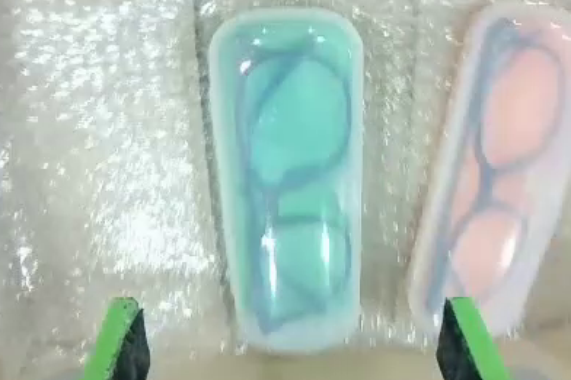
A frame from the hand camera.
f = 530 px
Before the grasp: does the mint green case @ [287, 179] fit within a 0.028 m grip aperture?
no

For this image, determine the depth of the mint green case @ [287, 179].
About 0.220 m from the camera.

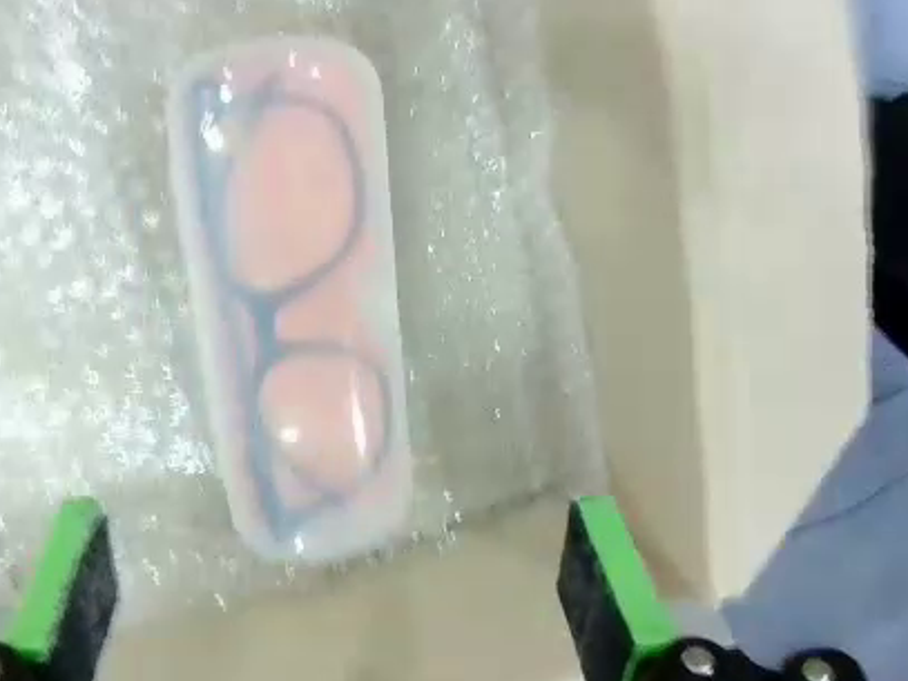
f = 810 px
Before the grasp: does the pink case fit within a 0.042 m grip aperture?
no

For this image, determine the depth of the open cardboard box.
About 0.183 m from the camera.

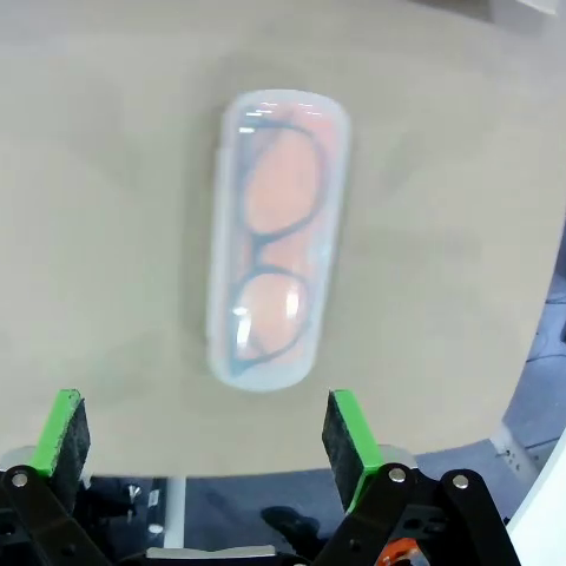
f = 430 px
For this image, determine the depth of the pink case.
About 0.236 m from the camera.

